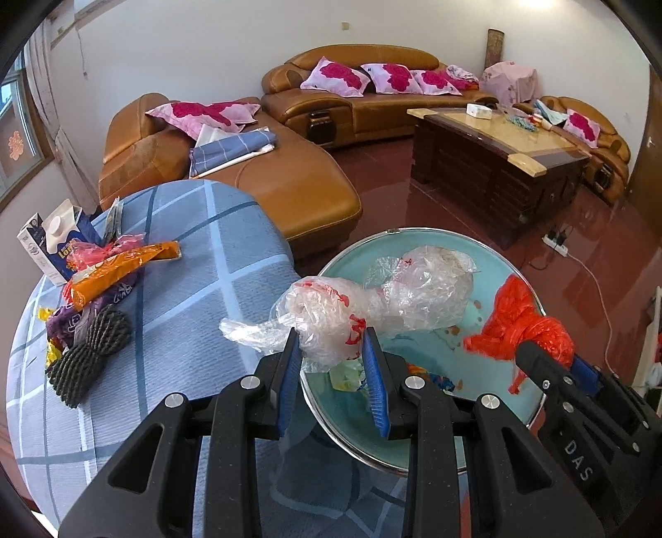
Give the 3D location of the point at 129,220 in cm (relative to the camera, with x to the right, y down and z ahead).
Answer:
(-32.9, -8.4, 31.5)

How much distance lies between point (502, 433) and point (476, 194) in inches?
49.82

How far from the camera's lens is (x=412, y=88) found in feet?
5.723

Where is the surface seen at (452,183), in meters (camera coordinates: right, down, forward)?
(0.634, -0.461, 1.175)

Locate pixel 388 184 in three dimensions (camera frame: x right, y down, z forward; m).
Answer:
(0.337, -0.519, 1.426)

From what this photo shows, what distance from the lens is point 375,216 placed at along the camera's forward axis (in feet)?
4.066

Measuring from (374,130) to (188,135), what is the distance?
4.285 ft

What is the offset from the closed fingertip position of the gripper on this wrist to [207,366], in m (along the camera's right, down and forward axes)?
(-0.086, 0.031, 0.024)

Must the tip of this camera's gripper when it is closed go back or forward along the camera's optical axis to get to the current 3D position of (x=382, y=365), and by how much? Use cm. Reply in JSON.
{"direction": "back", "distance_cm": 4.4}

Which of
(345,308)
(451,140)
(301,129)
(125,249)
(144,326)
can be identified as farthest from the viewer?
(301,129)

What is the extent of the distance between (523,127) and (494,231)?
0.803 metres

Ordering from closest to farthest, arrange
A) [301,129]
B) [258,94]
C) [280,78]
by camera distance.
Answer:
[301,129] → [280,78] → [258,94]

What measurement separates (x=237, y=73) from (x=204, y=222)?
237.1 centimetres

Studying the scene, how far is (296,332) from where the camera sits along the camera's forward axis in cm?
10.9

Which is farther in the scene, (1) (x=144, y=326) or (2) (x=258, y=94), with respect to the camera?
(2) (x=258, y=94)

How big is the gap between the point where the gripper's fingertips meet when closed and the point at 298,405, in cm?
6.1

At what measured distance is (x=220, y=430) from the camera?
0.053 m

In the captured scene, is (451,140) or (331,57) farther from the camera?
(331,57)

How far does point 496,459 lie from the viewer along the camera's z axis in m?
0.040

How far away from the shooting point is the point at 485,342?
0.507 ft

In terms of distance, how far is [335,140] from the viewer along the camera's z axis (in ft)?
5.416

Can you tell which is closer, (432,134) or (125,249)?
(125,249)

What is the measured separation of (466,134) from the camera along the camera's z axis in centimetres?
90.2

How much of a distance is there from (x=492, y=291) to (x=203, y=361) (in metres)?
0.276

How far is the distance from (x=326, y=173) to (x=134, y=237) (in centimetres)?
68.3

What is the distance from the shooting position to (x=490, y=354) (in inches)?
5.92

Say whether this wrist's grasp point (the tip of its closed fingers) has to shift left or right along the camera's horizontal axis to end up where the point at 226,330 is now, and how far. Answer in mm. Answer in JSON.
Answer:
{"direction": "left", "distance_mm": 55}
